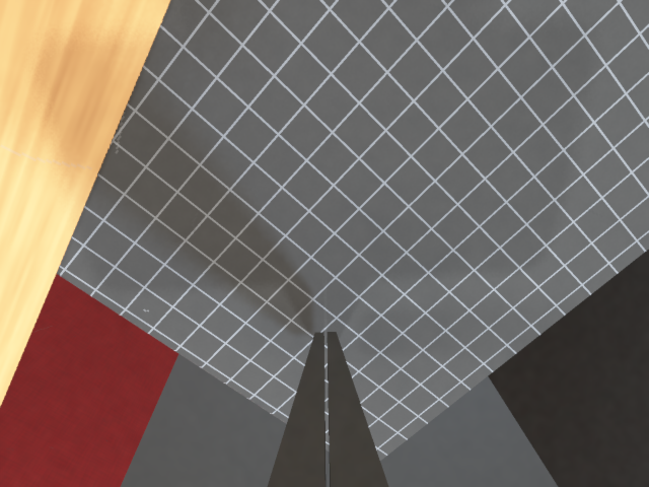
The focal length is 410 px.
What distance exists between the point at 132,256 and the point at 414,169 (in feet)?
0.29

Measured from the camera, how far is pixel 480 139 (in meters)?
0.12

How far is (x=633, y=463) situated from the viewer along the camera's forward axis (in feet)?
1.21

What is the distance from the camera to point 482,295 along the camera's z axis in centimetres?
13.5

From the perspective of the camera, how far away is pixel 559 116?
0.376 ft

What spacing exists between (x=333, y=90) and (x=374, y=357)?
0.09m

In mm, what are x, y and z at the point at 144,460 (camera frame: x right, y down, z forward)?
(-433, 521, 986)

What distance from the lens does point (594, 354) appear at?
46.1cm

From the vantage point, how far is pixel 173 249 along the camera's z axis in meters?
0.12

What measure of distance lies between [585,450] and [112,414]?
0.51 m

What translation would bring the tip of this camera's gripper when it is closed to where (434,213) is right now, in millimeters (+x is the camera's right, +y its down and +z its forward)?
(33, -43, -6)

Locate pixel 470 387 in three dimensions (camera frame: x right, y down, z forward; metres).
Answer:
(0.053, 0.052, 0.149)

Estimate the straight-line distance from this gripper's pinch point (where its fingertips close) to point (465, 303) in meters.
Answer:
0.05

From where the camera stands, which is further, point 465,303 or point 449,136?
point 465,303

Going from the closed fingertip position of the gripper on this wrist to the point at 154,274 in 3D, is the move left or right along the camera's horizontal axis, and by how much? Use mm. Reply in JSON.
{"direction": "left", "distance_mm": 52}

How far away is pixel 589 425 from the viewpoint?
1.367ft

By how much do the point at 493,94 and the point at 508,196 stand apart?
3.0cm

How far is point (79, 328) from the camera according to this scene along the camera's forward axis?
534mm

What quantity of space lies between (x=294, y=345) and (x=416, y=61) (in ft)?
0.31

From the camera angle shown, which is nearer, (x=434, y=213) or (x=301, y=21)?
(x=301, y=21)

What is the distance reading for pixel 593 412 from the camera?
1.384ft

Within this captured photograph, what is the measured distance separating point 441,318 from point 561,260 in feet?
0.14

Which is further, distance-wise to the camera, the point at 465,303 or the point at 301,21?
the point at 465,303

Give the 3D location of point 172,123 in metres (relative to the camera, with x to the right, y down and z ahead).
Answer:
(-0.041, -0.032, 0.110)
